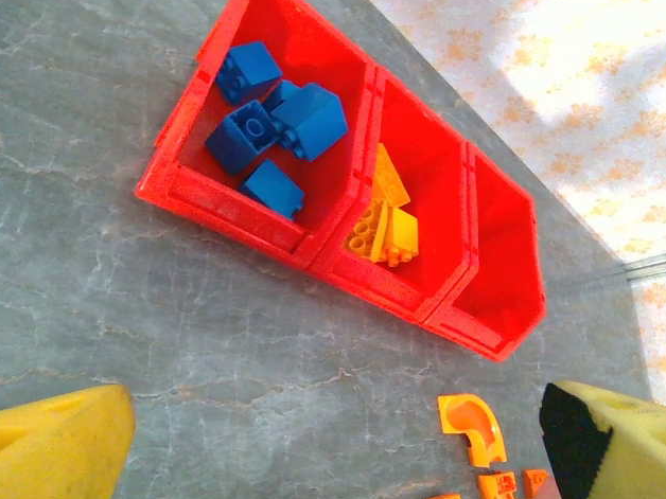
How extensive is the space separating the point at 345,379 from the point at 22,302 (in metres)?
0.216

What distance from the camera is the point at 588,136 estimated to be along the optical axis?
66.4cm

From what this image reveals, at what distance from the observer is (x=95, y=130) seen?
0.260 meters

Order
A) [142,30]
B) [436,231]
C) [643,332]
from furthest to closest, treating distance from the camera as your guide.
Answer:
[643,332] > [436,231] > [142,30]

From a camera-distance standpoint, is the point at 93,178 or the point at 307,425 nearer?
the point at 93,178

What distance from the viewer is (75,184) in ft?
0.796

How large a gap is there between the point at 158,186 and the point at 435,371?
0.955 feet

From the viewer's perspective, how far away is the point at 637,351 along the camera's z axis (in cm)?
76.0

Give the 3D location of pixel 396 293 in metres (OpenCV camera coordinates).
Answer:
(0.050, 0.035, 0.333)

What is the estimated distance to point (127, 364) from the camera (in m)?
0.231

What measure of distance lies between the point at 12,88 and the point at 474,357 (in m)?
0.440

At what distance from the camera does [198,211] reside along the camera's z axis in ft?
0.825

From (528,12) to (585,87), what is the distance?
14.9 centimetres

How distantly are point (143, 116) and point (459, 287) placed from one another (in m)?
0.272

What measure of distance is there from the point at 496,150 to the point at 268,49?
1.405 feet

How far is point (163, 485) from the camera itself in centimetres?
22.4

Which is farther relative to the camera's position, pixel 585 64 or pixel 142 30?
pixel 585 64

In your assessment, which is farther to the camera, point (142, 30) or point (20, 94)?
point (142, 30)

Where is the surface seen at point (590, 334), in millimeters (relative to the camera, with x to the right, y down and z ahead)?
(400, 132, 646)

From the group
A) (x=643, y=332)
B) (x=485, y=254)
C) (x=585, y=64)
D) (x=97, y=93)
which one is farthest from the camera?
(x=643, y=332)

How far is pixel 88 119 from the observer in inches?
10.20

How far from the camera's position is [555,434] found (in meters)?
0.088

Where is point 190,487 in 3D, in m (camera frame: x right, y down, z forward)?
(-0.080, 0.134, 0.232)
